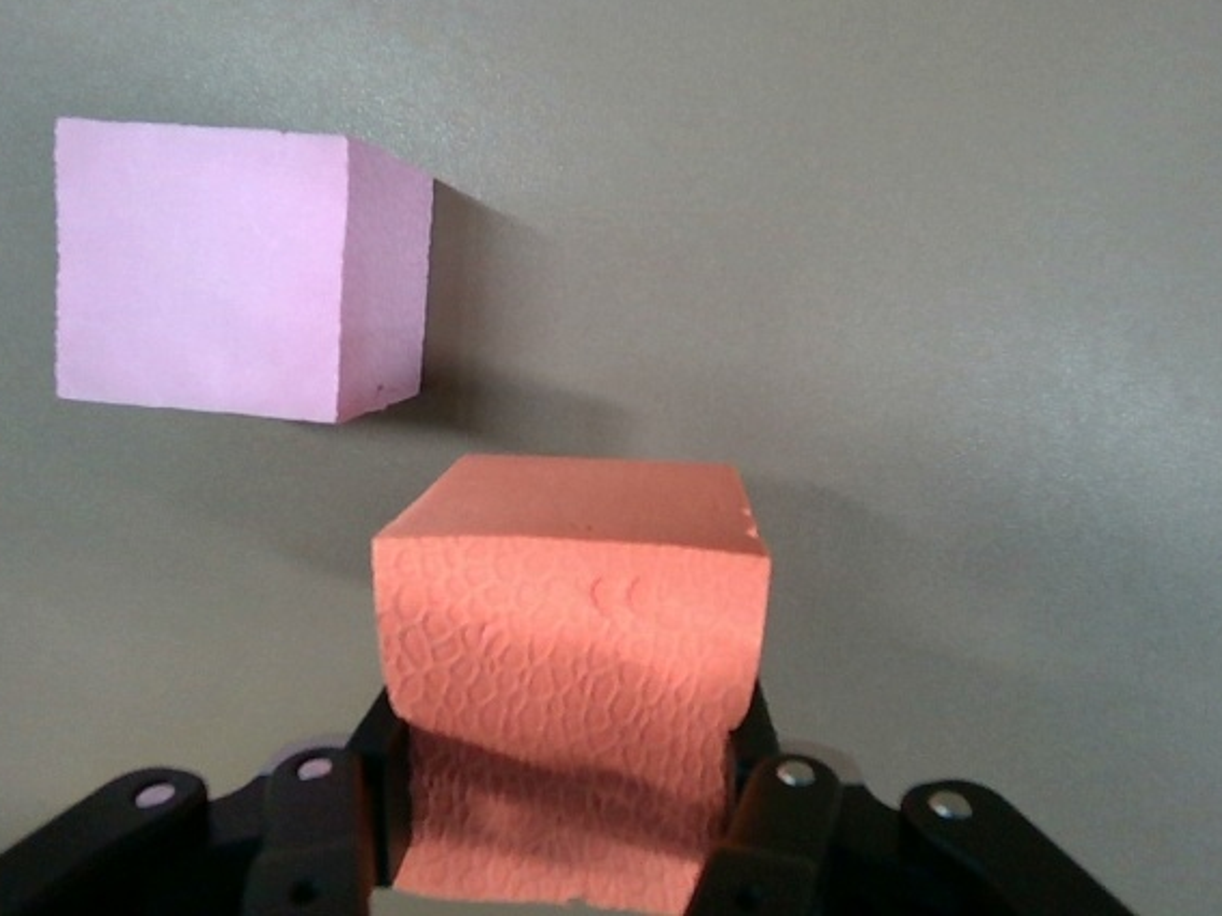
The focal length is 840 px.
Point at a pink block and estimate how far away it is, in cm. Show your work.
Location: (238, 270)
Edge pixels: (57, 263), (428, 284)
Size in pixels = sqrt((428 - 57)^2 + (284 - 263)^2) = 372 px
Real size ≈ 8.3 cm
Distance from the camera = focal length * real size / size in pixels = 840 * 8.3 / 372 = 18.7 cm
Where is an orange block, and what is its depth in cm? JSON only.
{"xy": [574, 669], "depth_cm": 12.4}
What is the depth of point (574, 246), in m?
0.227
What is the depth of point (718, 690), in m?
0.124
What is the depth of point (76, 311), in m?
0.175
